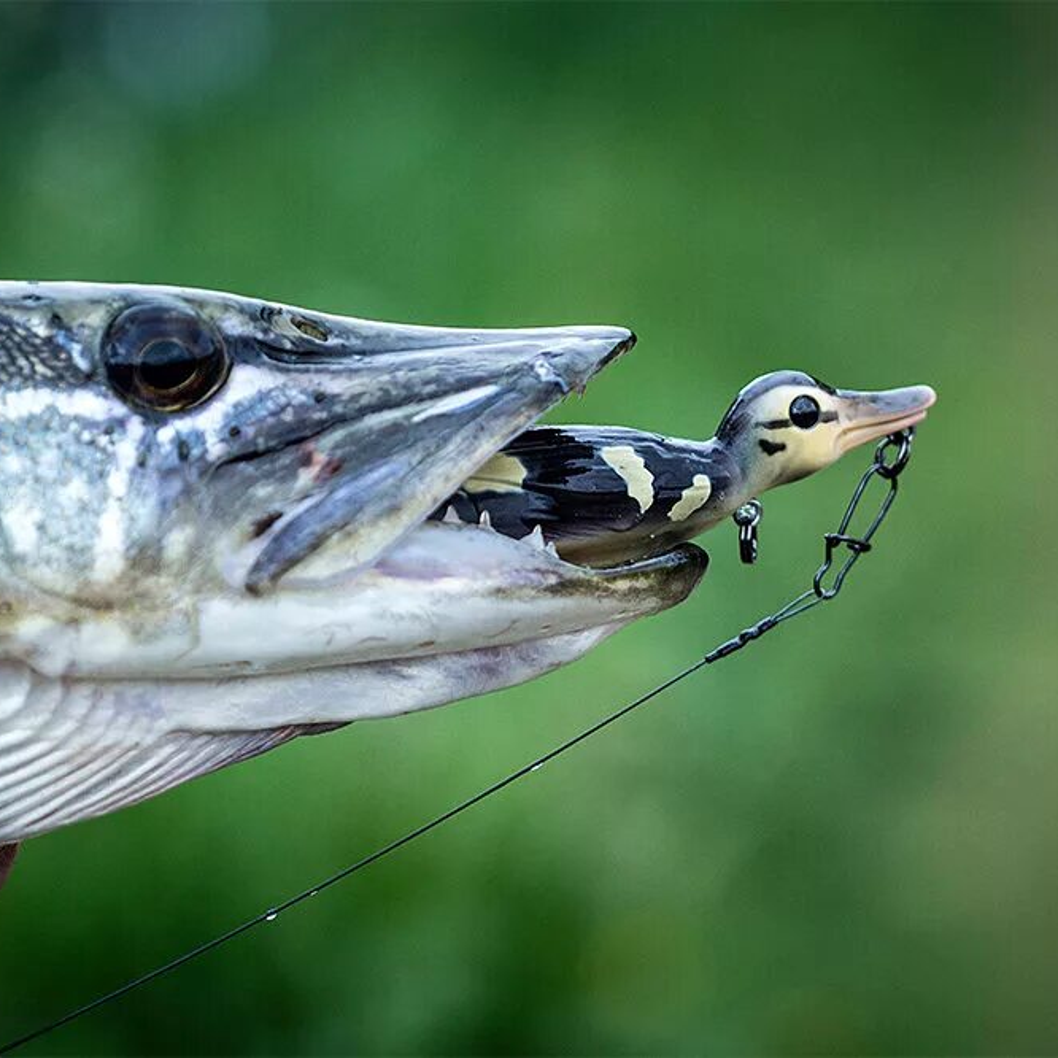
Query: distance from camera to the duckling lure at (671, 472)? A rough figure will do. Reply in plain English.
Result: The distance from the camera to the duckling lure at (671, 472) is 36 centimeters.
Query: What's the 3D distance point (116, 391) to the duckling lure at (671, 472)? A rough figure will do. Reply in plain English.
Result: distance from point (116, 391) to the duckling lure at (671, 472) is roughly 8 centimeters
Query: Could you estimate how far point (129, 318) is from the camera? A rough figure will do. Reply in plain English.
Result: The camera sees point (129, 318) at a depth of 35 centimeters.
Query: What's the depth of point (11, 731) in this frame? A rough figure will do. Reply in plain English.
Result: The z-distance from the camera to point (11, 731) is 34 centimeters.
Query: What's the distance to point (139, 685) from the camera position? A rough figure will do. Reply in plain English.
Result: The distance from the camera to point (139, 685) comes out to 35 centimeters.
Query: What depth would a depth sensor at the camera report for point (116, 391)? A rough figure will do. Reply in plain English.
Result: Measured from the camera, point (116, 391) is 34 centimeters away.
